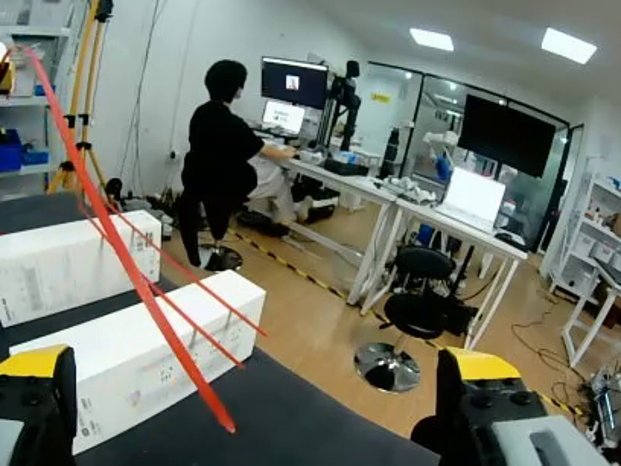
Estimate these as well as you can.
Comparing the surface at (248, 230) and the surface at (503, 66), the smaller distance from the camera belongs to the surface at (248, 230).
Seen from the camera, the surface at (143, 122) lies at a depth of 2.36 m.
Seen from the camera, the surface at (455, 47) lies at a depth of 3.73 m.
